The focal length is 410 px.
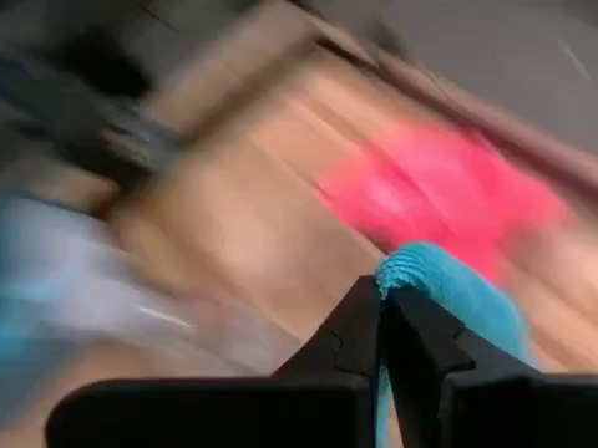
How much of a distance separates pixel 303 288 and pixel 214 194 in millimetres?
216

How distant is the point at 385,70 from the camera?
568mm

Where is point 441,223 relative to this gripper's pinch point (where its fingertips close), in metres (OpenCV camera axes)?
(0.110, -0.019, 0.257)

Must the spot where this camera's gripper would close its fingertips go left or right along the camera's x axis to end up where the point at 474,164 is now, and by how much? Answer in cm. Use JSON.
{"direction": "right", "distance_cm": 14.1}

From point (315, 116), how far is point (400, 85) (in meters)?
0.127

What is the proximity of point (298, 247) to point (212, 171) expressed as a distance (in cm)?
21.4

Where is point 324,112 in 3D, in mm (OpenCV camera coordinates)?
(38, -161, 584)

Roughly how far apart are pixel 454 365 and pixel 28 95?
0.613 meters

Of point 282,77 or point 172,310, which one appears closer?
point 172,310

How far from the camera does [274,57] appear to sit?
0.693 metres

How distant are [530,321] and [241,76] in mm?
585

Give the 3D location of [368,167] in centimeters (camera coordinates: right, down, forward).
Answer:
(7.0, -5.7, 40.1)

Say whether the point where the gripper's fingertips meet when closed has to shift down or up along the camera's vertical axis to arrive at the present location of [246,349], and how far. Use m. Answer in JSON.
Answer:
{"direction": "down", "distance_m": 0.115}

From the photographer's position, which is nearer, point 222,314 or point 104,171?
point 222,314

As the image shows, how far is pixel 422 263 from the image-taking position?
10.1 cm

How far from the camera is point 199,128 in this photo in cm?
67.9

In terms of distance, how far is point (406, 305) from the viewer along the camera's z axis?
8.3 centimetres

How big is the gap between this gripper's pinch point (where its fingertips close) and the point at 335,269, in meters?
0.338

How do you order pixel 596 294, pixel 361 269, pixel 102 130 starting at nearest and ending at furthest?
pixel 596 294, pixel 361 269, pixel 102 130

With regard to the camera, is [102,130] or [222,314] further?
[102,130]

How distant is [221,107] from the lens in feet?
2.237

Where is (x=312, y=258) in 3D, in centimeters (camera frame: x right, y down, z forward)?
(1.6, 3.9, 46.5)

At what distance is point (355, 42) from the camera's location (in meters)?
0.622

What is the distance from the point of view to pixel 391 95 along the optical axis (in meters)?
0.544

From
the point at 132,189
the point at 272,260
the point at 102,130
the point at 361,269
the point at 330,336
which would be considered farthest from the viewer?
the point at 132,189

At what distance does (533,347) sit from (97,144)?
57.6 centimetres

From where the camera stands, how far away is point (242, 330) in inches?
17.84
